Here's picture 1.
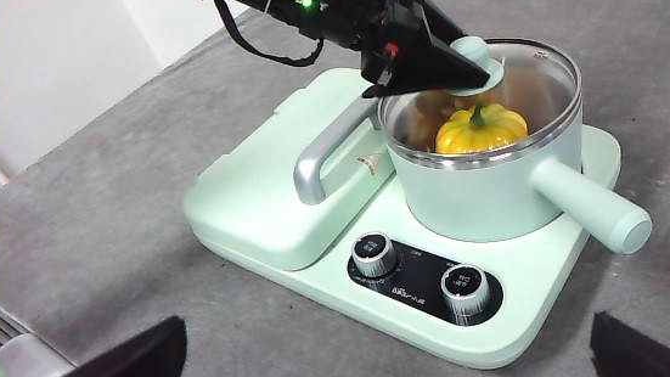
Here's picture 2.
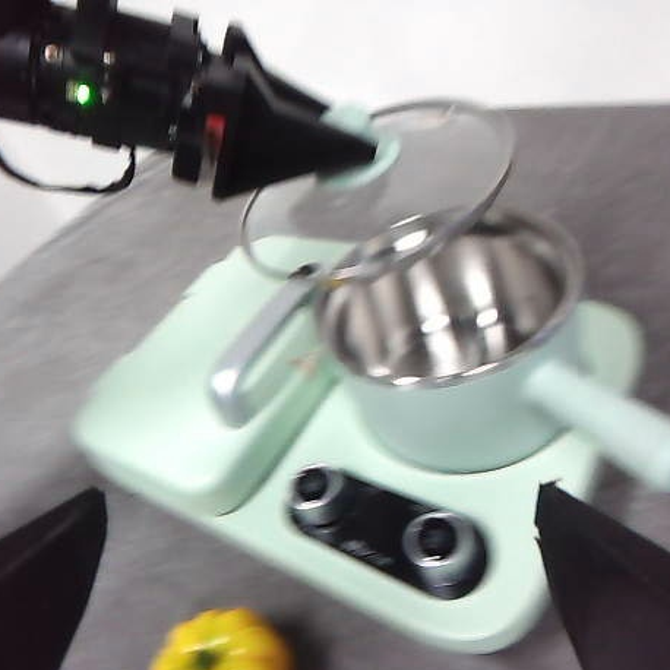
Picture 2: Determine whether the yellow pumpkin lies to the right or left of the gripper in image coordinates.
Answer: left
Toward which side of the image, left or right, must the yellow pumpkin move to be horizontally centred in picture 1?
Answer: left
